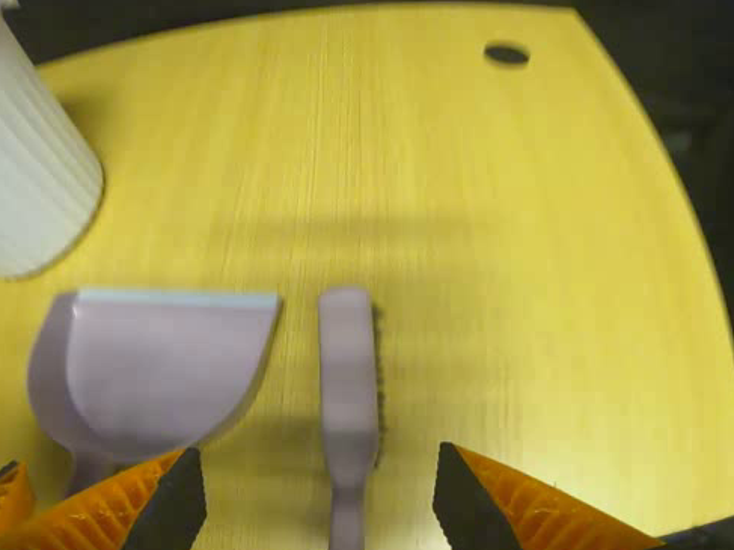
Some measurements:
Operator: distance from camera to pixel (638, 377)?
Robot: 9.9 inches
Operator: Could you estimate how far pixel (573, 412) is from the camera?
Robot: 9.7 inches
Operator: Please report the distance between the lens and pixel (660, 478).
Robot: 8.7 inches
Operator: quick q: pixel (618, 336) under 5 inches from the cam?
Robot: Nope
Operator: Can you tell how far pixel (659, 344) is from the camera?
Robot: 10.2 inches
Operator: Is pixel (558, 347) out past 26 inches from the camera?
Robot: Nope
